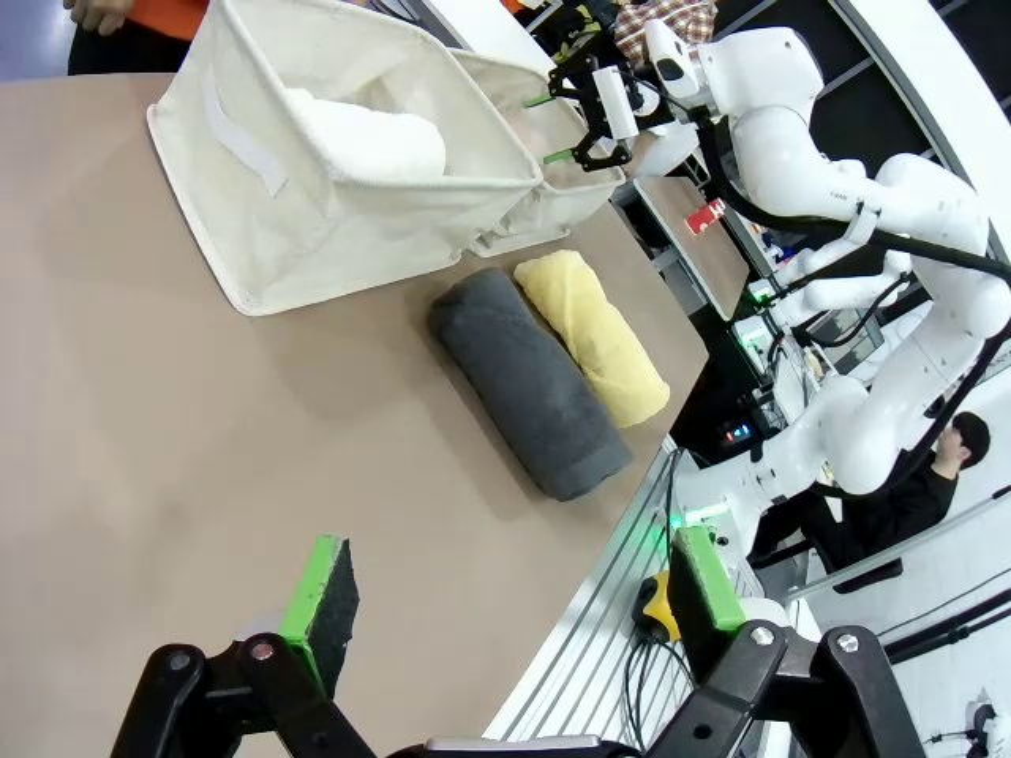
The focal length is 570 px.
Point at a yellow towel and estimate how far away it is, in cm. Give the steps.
Pixel: (563, 288)
Endpoints: (542, 258), (652, 415)
Size in the image = √((652 − 542)² + (415 − 258)²) = 192 px
Real size ≈ 21.4 cm
Distance from the camera = focal length × real size ÷ size in the image = 570 × 21.4 ÷ 192 = 63.5 cm
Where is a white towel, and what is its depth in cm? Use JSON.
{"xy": [367, 146], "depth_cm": 43.8}
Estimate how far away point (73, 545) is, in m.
0.222
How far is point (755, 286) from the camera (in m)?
2.485
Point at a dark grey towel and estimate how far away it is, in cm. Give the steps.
Pixel: (534, 394)
Endpoints: (460, 283), (596, 485)
Size in the image = √((596 − 460)² + (485 − 283)²) = 244 px
Real size ≈ 20.3 cm
Distance from the camera = focal length × real size ÷ size in the image = 570 × 20.3 ÷ 244 = 47.4 cm
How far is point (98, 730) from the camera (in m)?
0.186
